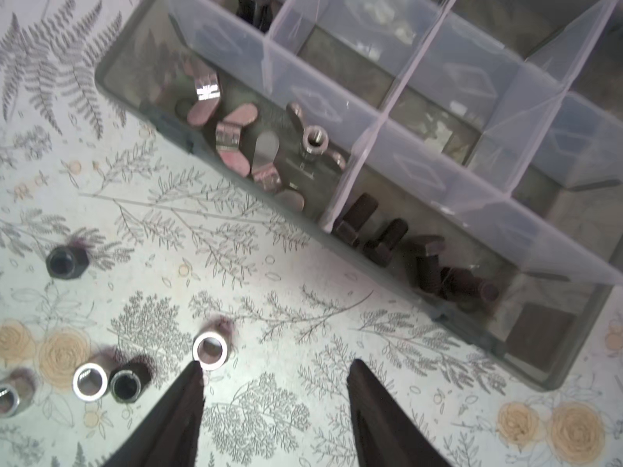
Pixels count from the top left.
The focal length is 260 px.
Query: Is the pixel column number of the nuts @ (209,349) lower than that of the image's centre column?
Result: Yes
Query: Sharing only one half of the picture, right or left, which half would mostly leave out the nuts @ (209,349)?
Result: Right
